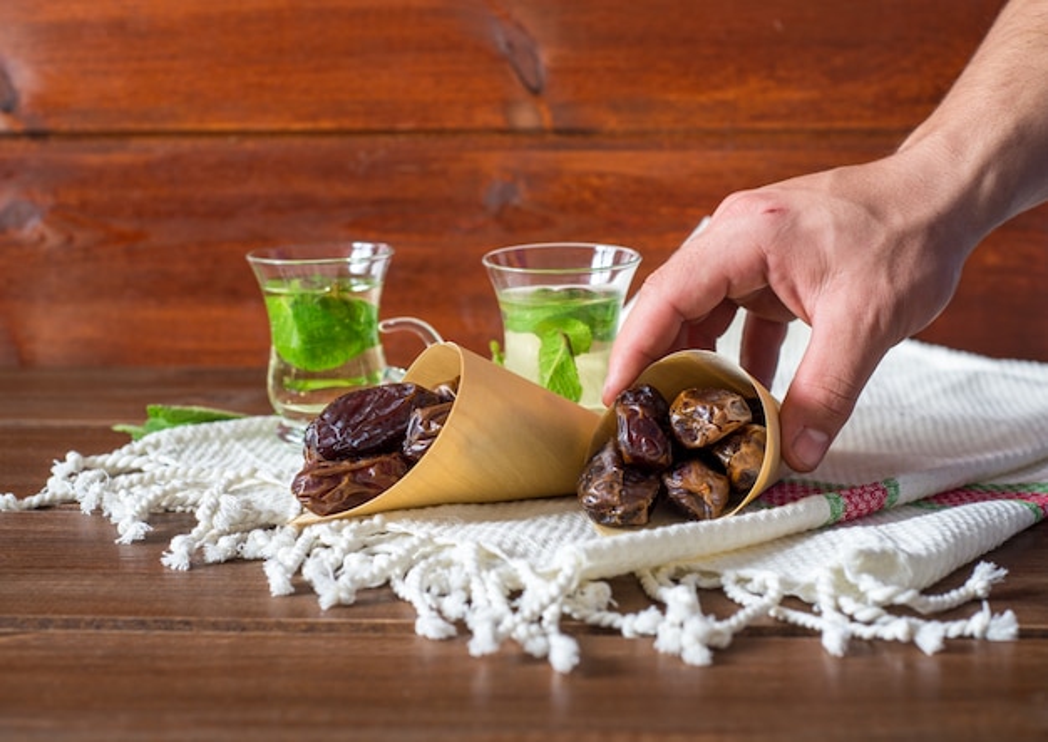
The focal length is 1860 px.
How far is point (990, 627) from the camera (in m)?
0.605
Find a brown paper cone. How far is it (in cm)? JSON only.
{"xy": [488, 441], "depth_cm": 70.0}
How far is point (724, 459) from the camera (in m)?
0.694
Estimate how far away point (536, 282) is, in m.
0.763
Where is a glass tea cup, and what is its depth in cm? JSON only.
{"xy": [327, 322], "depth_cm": 81.0}
